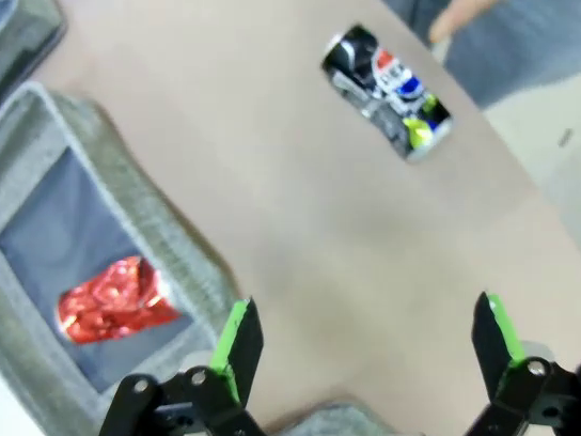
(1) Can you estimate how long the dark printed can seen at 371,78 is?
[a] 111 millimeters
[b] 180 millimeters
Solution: [a] 111 millimeters
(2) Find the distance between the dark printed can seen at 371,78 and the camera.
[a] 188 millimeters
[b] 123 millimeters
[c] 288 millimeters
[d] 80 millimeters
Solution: [c] 288 millimeters
